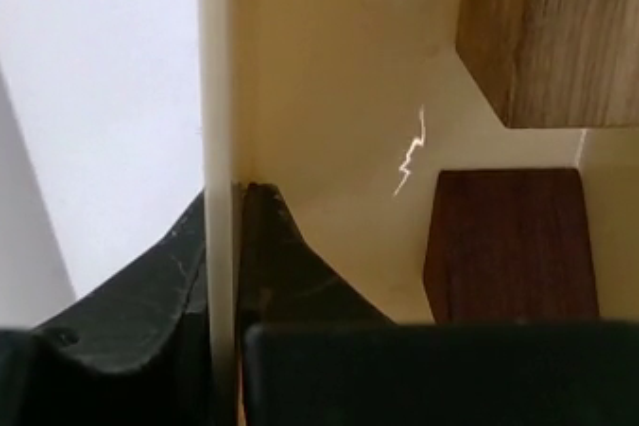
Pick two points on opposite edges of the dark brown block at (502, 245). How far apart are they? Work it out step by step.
Real size: about 3.8 cm
Edge pixels: (429, 247), (589, 243)
Size in pixels = sqrt((589 - 429)^2 + (247 - 243)^2) = 160 px
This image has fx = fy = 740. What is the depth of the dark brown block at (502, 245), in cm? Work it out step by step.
Depth = focal length * real size / size in pixels = 740 * 3.8 / 160 = 17.6 cm
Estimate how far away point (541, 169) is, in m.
0.186
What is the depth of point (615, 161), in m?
0.171
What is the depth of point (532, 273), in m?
0.174
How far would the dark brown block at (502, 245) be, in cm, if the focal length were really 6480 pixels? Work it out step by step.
Depth = focal length * real size / size in pixels = 6480 * 3.8 / 160 = 153.9 cm
